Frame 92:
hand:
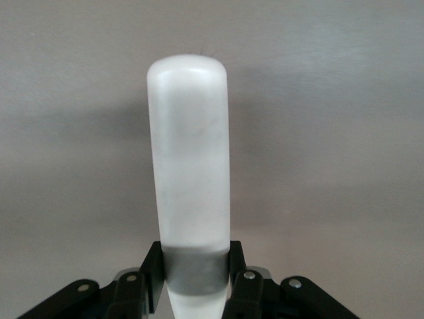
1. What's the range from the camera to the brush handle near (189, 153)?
About 12.3 centimetres
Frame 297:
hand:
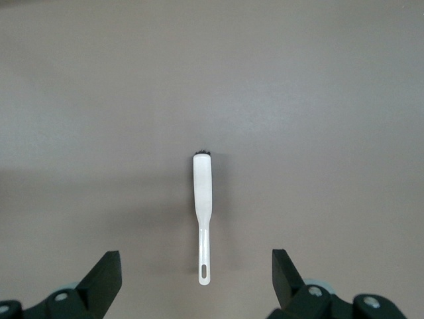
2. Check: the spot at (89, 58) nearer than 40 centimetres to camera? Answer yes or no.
No
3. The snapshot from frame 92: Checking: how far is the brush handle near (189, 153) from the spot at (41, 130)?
About 17.8 centimetres
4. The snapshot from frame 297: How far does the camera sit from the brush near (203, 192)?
About 55.6 centimetres
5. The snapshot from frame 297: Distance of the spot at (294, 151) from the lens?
About 59.2 centimetres
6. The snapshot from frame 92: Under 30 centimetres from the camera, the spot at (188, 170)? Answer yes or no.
Yes
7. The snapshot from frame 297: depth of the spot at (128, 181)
About 60.8 centimetres
